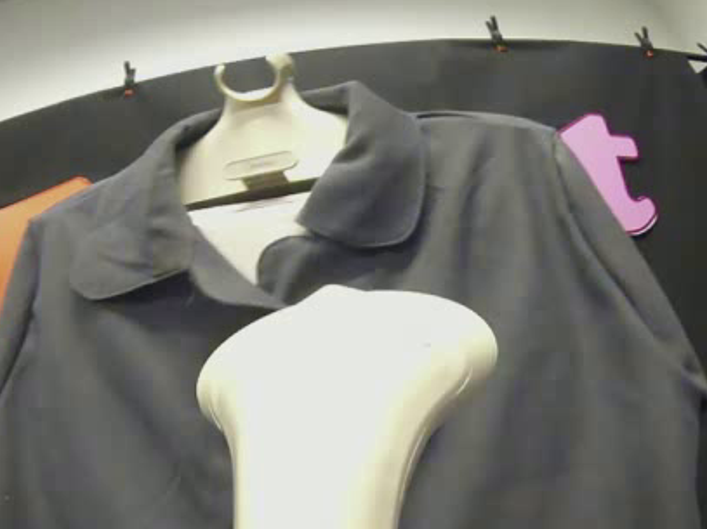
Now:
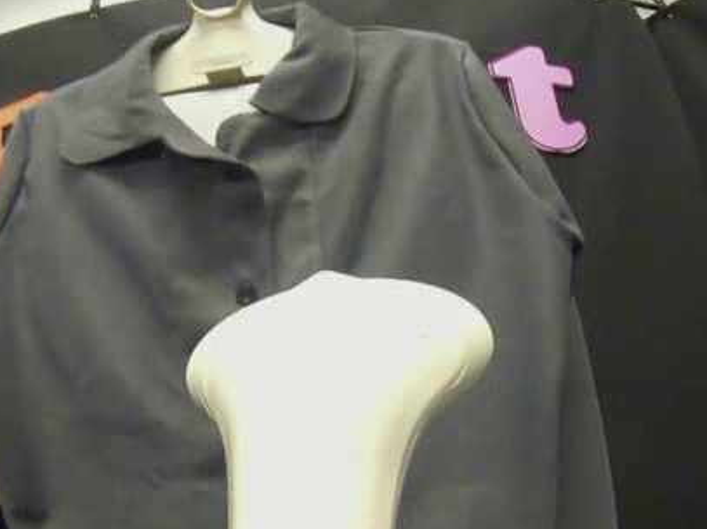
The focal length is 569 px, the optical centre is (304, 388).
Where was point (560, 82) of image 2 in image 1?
[624, 154]
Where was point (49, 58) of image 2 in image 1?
[85, 139]
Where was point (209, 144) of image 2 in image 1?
[248, 280]
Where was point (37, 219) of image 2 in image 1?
[46, 366]
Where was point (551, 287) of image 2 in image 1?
[675, 463]
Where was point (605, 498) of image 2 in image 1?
out of view
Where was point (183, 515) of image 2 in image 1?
out of view
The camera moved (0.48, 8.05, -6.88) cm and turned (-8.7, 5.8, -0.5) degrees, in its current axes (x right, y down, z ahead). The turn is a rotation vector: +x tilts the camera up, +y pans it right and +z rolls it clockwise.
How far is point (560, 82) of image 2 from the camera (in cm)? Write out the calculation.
Match in image 1: (624, 154)
Lens distortion: too large to triangulate
Depth by eye ≈ 98.4 cm
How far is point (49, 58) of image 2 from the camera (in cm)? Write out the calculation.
Match in image 1: (85, 139)
Lens distortion: too large to triangulate
Depth by eye ≈ 102.5 cm
